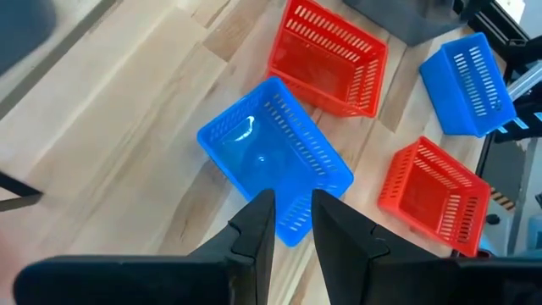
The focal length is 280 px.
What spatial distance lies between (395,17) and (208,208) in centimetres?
40.0

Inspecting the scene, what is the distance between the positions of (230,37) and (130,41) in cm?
11.9

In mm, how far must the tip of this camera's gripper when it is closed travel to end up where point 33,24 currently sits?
180

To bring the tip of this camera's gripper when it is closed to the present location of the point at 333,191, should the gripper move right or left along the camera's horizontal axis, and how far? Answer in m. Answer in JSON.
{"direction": "right", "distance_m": 0.063}

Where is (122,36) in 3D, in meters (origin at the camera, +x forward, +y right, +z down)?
(0.308, -0.171, -0.134)

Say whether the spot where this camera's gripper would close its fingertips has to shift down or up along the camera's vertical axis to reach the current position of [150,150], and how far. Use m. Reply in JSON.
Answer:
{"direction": "up", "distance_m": 0.024}

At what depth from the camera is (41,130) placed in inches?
10.57

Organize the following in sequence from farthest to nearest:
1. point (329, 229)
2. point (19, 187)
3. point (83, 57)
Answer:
1. point (83, 57)
2. point (19, 187)
3. point (329, 229)

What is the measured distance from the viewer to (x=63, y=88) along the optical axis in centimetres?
28.0

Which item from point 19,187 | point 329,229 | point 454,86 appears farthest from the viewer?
point 454,86

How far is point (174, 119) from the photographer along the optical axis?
0.317 metres

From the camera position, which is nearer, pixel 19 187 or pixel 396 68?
pixel 19 187

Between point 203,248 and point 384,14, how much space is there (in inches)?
18.86

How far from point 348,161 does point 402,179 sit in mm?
75

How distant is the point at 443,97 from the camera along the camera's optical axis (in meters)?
0.446

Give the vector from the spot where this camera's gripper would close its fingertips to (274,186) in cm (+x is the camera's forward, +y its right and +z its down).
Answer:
(23.9, -0.8, 2.1)

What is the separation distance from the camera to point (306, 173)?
14.46 inches

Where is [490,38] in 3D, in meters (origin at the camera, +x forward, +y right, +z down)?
(0.559, 0.449, -0.240)

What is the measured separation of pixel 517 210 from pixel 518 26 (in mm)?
1795

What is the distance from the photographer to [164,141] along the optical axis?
309 mm

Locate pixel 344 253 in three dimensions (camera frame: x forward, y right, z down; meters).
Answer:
(0.072, 0.019, 0.026)

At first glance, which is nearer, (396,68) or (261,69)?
(261,69)

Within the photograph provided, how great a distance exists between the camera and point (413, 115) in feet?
1.495

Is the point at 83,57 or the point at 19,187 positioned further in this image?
the point at 83,57

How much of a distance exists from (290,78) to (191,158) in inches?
5.80

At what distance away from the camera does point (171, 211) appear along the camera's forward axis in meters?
0.302

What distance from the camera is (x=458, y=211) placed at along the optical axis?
1.391 feet
